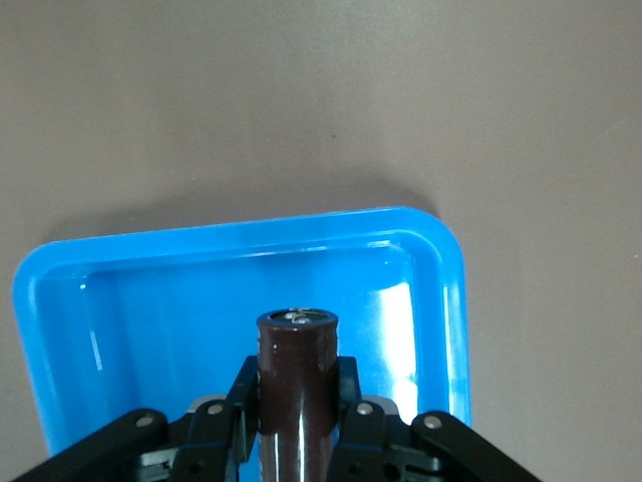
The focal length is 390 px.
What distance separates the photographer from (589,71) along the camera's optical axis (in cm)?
21.6

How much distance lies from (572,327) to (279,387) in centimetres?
20.4

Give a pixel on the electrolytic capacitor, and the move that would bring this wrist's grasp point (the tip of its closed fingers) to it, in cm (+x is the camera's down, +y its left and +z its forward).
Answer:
[295, 371], offset (-2.2, -0.1, -3.8)

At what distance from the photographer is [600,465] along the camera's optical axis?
255 mm

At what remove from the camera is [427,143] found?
0.23 meters

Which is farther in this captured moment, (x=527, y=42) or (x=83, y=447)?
(x=527, y=42)

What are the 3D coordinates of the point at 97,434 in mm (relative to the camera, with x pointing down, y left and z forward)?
(51, 61, 104)

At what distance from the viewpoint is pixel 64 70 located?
9.24 inches

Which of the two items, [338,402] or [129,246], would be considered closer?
[338,402]

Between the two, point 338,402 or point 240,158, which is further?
point 240,158

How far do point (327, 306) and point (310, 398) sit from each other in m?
0.12

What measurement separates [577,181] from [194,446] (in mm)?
240

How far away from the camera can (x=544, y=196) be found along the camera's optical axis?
0.23 m

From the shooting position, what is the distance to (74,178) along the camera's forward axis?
0.24m

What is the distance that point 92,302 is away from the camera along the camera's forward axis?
0.26 meters

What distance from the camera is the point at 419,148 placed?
9.00 inches

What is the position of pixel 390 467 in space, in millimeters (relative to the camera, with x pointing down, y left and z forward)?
(62, -18, 107)

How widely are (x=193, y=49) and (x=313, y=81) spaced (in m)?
0.07
